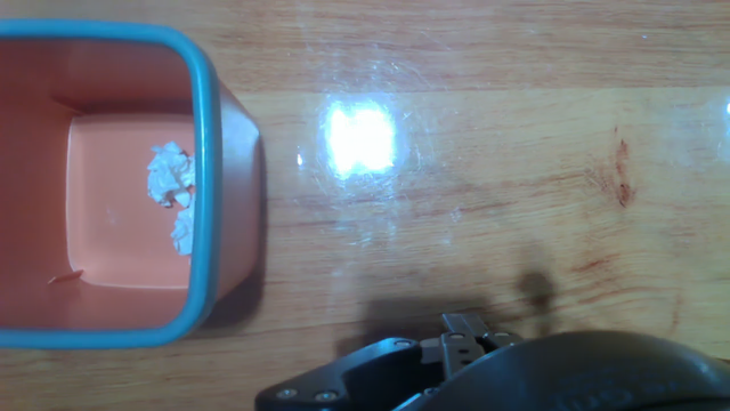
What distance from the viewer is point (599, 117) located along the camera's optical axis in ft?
1.298

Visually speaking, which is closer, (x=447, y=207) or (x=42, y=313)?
(x=42, y=313)

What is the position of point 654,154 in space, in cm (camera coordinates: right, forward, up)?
(21.4, 39.5, 4.0)

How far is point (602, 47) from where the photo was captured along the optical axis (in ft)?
1.301

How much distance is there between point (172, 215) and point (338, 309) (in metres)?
0.145

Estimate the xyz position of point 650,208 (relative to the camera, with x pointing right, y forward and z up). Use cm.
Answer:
(21.2, 39.4, -0.1)

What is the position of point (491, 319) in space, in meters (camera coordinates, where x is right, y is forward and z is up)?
(0.091, 0.396, -0.085)

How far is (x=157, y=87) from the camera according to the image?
0.341 metres

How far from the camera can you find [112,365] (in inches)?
15.63

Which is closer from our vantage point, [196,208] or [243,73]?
[196,208]

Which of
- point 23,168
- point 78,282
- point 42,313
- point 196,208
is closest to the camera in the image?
point 196,208

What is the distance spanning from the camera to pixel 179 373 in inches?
15.62

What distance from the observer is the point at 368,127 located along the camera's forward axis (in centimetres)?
39.8

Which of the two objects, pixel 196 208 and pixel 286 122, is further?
pixel 286 122

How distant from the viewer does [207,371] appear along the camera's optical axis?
397 mm

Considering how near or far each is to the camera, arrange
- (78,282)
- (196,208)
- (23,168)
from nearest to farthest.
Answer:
(196,208)
(23,168)
(78,282)

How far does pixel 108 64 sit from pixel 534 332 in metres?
0.340

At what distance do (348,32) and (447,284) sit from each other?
0.685 feet

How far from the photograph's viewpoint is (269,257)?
0.398 m

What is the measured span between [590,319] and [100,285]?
0.372m

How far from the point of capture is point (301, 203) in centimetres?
39.9

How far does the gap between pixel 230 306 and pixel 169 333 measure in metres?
0.145

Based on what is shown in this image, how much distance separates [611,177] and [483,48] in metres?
0.139
